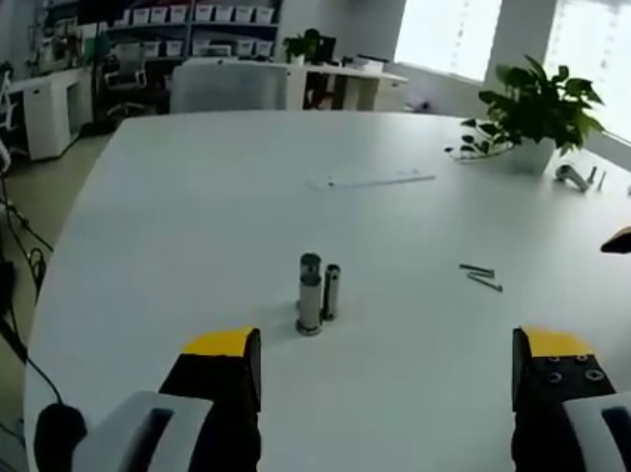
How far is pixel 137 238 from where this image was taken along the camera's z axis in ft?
1.262

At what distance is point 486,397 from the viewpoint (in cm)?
23.0

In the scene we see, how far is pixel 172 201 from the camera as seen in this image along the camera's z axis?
1.551 ft

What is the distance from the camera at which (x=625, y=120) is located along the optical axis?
1310mm

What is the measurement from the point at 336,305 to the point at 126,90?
4626 mm

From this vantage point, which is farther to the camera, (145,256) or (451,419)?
(145,256)

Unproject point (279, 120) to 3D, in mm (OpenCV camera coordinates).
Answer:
(-122, -352, 924)

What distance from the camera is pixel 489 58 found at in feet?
7.752

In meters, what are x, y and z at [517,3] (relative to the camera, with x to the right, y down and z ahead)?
(1.796, -2.173, 1.855)

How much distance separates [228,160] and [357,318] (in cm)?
45.1

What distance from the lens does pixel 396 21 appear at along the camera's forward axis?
143.97 inches

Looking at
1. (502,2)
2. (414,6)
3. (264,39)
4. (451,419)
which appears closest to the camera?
(451,419)

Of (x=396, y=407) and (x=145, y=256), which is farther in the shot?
(x=145, y=256)

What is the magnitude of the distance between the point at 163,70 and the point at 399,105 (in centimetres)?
370.1

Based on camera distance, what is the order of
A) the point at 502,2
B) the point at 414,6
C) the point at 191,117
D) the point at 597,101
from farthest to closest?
the point at 414,6 > the point at 502,2 > the point at 191,117 > the point at 597,101

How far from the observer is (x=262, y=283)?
0.350m

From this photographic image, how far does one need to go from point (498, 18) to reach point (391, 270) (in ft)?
10.495

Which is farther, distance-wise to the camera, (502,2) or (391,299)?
(502,2)

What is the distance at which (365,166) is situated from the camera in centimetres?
66.4

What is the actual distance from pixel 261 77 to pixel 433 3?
11.392 ft

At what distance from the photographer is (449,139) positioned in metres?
0.960

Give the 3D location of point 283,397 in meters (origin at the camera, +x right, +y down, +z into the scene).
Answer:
(-0.032, 0.135, 0.238)

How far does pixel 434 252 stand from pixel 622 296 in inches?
13.70
